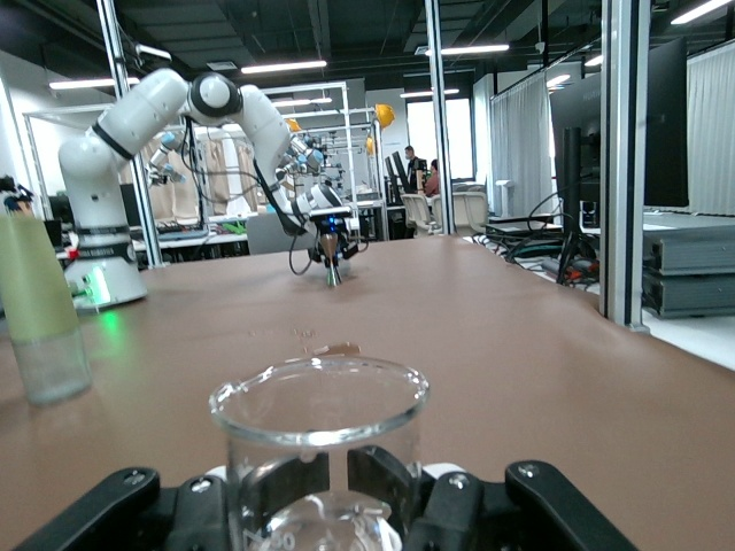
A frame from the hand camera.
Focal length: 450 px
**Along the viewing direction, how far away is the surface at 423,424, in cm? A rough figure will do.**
43 centimetres

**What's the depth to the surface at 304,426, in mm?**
133 millimetres

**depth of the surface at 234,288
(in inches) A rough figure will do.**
46 inches

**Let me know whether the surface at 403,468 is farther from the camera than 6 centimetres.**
Yes

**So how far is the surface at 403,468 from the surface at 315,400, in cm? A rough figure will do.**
4 centimetres

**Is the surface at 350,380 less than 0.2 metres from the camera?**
Yes

